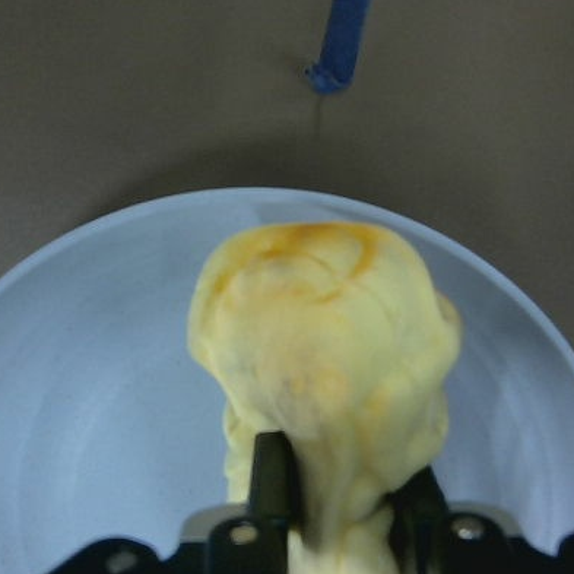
[request] Could you tell me how far to the left or right the plate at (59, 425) is from the fingers, in m?
[reply] Left by 0.078 m
[request] Going 0.07 m along the direction the fingers point: short of the plate still? Answer yes or no.
[reply] No
